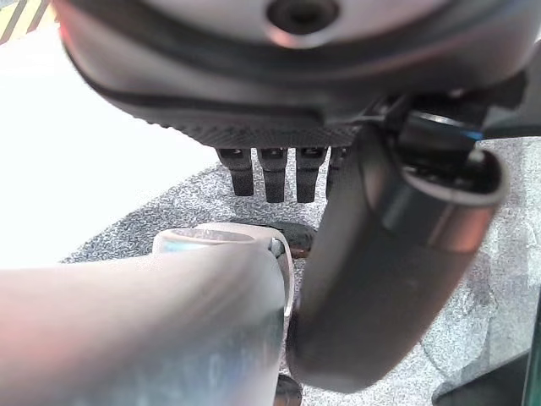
From the lens, point (270, 138) is about 81 mm away.
The distance from the camera to point (379, 189) is 61 mm.
The estimated depth of point (156, 351) from the camera is 78 mm.
Measured in 3D, the distance from point (183, 261) to point (258, 290) is 30 mm.
The 3D distance between point (379, 189) and point (389, 364) comes to 67 mm.
Of point (258, 290) and point (417, 301), the more distant from the viewpoint is point (258, 290).
Relative to the camera, point (389, 364) sits at a depth of 91 mm.
As far as I can tell, point (183, 261) is 93 mm from the camera.
